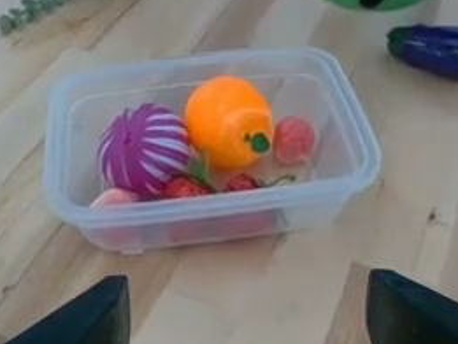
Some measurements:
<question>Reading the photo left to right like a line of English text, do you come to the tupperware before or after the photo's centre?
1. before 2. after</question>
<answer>2</answer>
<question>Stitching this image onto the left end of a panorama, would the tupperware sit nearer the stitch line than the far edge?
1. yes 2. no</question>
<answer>1</answer>
